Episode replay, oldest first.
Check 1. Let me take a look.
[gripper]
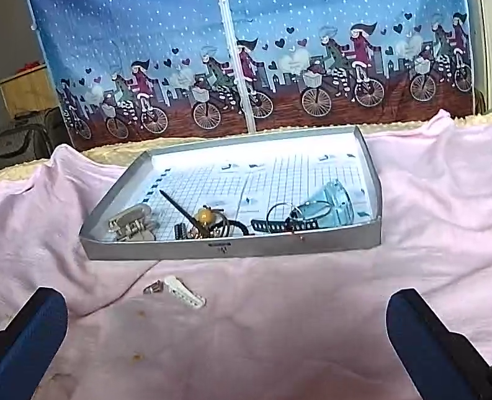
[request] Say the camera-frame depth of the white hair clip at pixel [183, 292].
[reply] 355mm
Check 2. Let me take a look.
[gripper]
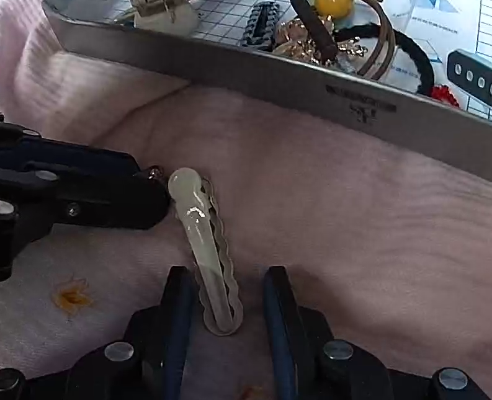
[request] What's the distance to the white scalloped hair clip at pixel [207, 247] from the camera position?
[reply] 113mm
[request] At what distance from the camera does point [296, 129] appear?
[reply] 134mm
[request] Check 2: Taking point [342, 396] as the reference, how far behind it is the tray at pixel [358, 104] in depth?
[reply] 50mm
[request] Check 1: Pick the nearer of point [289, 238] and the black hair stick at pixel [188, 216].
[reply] Point [289, 238]
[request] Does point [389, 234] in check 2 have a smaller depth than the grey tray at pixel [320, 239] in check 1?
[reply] Yes
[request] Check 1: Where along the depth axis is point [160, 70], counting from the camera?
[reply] 1203mm
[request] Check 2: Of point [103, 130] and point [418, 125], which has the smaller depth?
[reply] Point [418, 125]
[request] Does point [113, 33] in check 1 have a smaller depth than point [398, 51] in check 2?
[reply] No
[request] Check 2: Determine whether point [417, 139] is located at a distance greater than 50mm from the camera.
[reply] Yes
